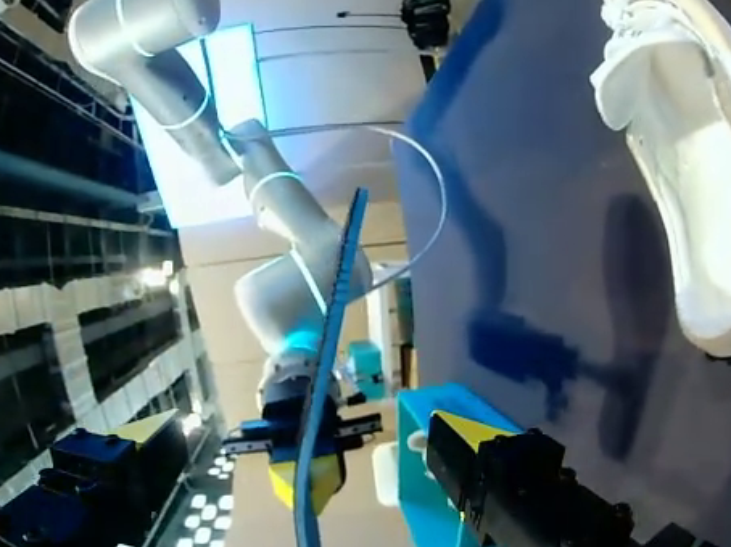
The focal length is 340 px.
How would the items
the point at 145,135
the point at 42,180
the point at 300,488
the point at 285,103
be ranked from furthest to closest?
the point at 42,180, the point at 285,103, the point at 145,135, the point at 300,488

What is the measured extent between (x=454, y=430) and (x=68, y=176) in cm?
542.0

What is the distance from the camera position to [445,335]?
0.78 m

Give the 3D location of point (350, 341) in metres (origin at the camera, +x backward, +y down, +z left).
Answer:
(-2.367, 0.480, 0.102)

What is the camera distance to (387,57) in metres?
2.00

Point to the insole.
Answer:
(334,330)

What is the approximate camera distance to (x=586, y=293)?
323mm

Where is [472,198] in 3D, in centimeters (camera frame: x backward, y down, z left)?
(-57.4, -13.1, -19.2)

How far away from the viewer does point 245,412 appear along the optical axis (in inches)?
95.93

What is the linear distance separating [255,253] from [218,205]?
1.700ft

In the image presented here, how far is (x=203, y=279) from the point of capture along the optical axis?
2.14m

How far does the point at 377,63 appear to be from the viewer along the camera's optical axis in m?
2.00

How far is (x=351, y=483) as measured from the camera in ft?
7.37

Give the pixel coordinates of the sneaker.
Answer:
(699,168)

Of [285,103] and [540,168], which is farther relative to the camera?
[285,103]

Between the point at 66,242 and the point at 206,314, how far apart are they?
3202 mm

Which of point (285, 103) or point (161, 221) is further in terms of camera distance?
point (161, 221)

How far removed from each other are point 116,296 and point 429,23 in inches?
208.18

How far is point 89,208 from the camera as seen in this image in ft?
12.35
